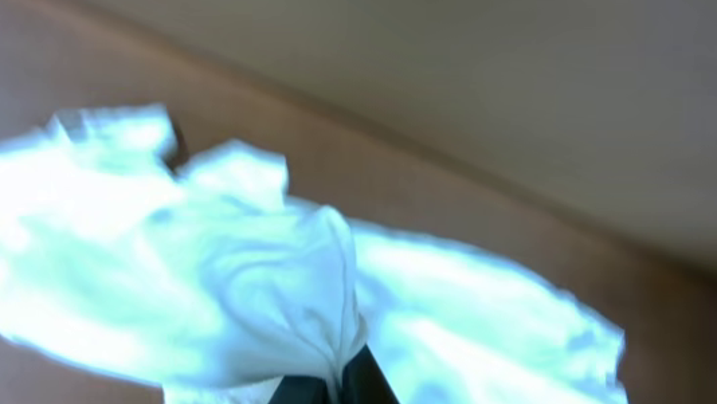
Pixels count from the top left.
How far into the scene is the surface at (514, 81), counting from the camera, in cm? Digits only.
32.1
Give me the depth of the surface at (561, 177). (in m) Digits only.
0.473
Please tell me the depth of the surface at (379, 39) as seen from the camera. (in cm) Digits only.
30.7
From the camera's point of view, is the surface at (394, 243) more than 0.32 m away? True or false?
true
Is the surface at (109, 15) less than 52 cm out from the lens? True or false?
true
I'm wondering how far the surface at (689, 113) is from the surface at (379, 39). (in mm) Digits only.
227
